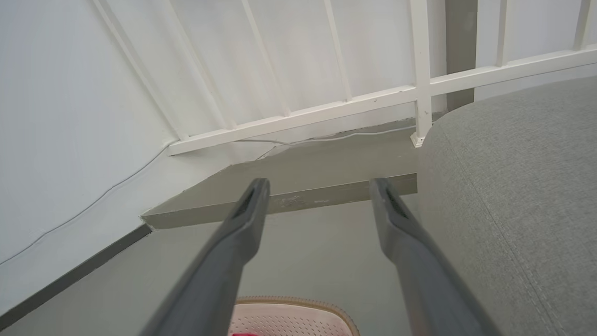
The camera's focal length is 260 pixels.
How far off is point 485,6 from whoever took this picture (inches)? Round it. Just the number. 27
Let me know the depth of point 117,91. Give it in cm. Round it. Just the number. 79
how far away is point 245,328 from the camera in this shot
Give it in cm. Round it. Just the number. 47
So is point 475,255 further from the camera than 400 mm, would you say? No.
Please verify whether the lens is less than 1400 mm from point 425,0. Yes.
